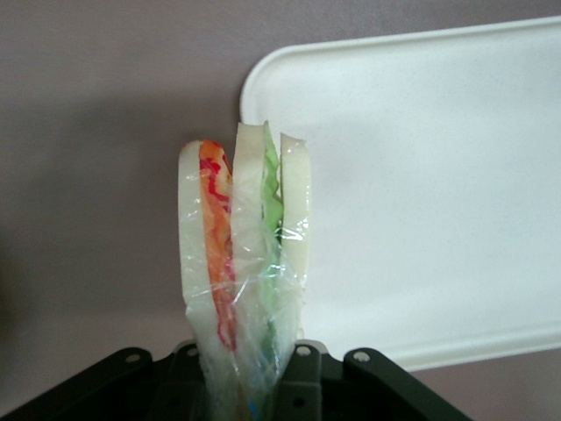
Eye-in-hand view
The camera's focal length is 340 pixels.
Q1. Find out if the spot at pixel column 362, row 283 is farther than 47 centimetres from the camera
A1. No

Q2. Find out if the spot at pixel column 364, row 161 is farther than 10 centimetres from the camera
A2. Yes

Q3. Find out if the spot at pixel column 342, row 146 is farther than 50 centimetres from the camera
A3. No

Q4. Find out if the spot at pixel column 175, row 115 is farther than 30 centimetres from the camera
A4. No

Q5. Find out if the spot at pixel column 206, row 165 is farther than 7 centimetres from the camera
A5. Yes

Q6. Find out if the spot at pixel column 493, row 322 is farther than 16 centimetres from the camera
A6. Yes

